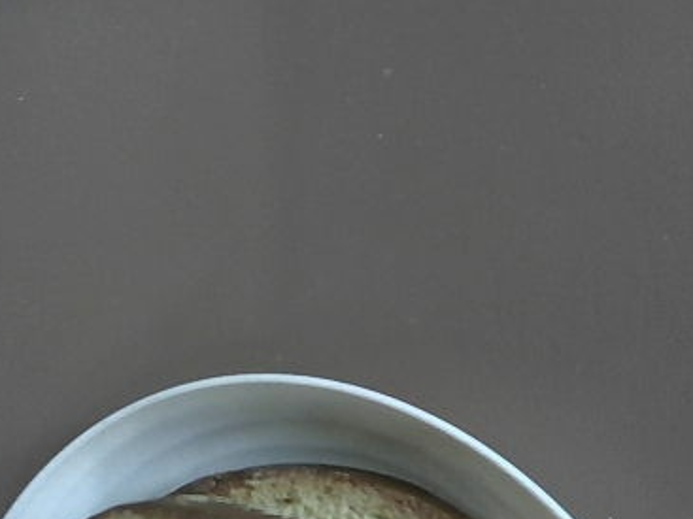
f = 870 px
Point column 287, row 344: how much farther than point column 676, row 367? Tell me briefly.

Point column 287, row 344 sits 3.6 centimeters further back.

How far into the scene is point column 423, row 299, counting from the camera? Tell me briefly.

It's roughly 23.0 centimeters from the lens.

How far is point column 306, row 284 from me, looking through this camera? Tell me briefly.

The depth is 24.3 centimeters.

